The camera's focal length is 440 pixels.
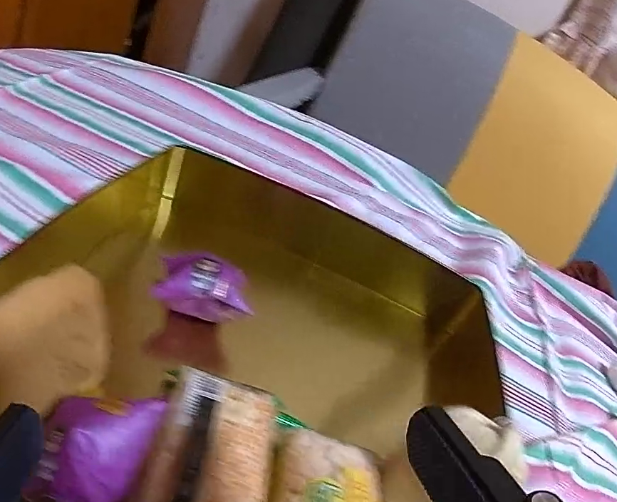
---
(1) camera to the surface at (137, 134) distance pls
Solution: roughly 0.424 metres
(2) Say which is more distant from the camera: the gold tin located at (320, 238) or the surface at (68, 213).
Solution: the gold tin located at (320, 238)
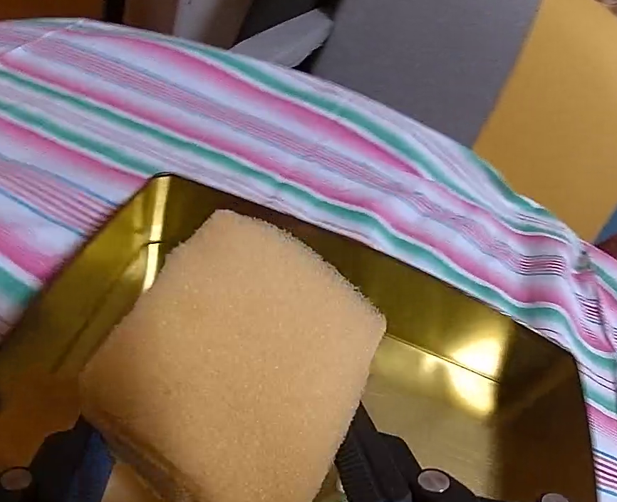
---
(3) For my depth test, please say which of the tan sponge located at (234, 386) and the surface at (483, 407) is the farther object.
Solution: the surface at (483, 407)
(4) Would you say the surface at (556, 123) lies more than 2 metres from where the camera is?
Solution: no
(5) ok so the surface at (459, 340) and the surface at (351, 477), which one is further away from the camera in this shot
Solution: the surface at (459, 340)
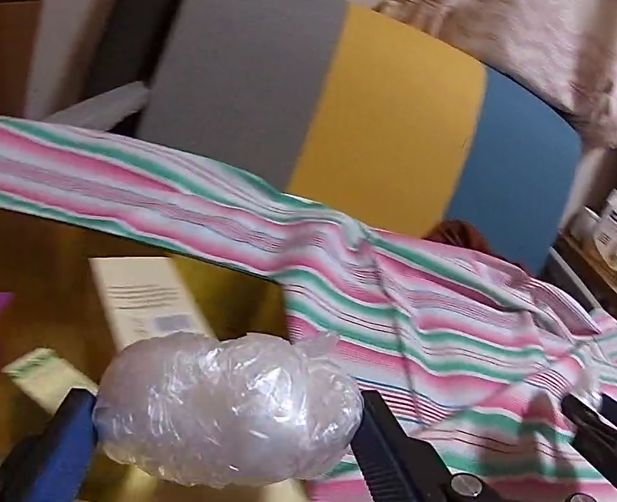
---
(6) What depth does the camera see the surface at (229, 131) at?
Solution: roughly 0.958 metres
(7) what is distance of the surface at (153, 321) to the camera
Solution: roughly 0.217 metres
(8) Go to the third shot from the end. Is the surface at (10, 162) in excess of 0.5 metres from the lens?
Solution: no
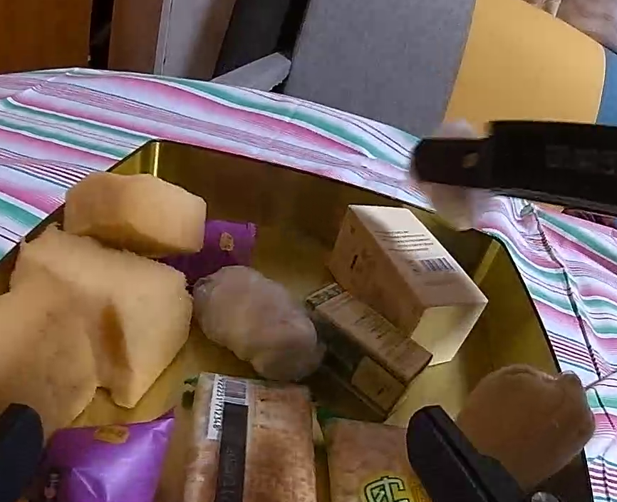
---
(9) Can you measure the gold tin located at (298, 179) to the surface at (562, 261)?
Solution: roughly 0.327 metres
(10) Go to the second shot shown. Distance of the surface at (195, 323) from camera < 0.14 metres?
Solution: yes
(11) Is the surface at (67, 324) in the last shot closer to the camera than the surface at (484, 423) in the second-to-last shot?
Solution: yes
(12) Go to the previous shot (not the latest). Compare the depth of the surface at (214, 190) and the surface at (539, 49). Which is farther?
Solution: the surface at (539, 49)
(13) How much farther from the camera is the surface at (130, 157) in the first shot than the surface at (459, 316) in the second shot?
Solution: 0.141 metres
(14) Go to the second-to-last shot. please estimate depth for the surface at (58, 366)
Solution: roughly 0.187 metres
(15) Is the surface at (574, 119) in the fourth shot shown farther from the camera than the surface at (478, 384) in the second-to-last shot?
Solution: yes
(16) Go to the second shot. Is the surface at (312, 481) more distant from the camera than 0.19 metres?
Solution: no
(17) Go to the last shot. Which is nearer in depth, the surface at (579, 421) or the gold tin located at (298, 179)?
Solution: the surface at (579, 421)
